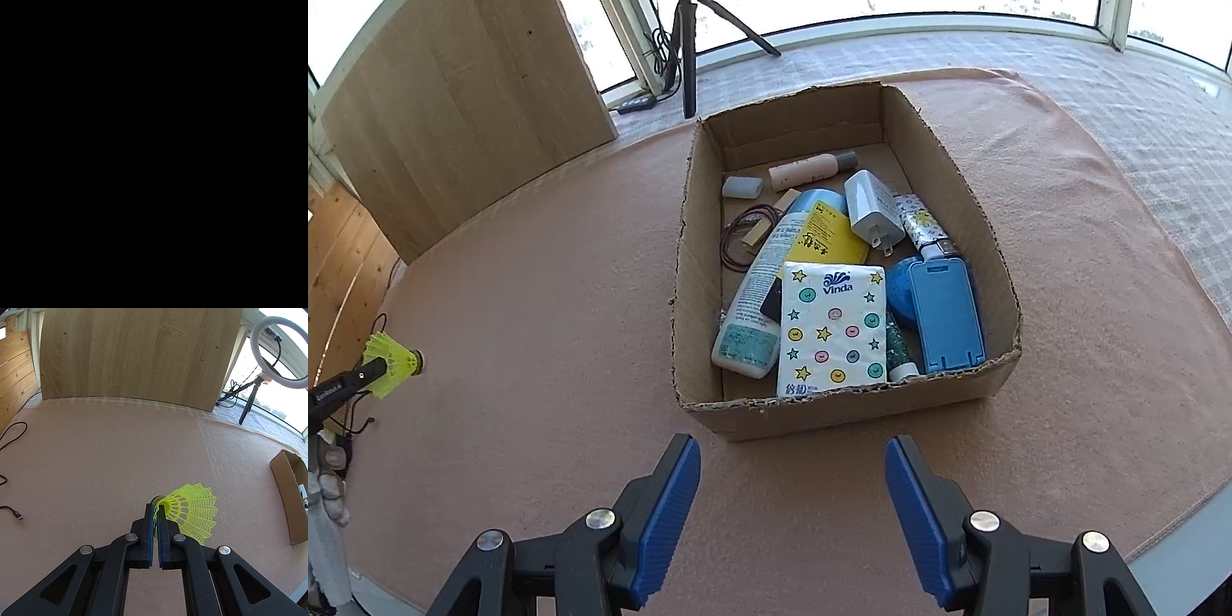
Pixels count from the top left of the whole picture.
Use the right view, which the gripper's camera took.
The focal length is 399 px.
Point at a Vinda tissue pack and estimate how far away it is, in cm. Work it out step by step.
Pixel: (833, 328)
Edges: (780, 328), (885, 335)
Span in the image = √((885 − 780)² + (335 − 328)²) = 105 px
Physical span ≈ 5.3 cm
Distance from the camera = focal length × physical span ÷ span in the image = 399 × 5.3 ÷ 105 = 20.1 cm
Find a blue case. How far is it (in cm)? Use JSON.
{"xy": [947, 315], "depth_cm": 20.8}
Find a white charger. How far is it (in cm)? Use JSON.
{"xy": [873, 209], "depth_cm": 23.6}
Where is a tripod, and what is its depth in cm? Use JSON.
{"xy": [686, 10], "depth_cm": 35.1}
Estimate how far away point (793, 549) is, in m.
0.19
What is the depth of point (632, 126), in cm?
46.2
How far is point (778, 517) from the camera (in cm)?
20.1
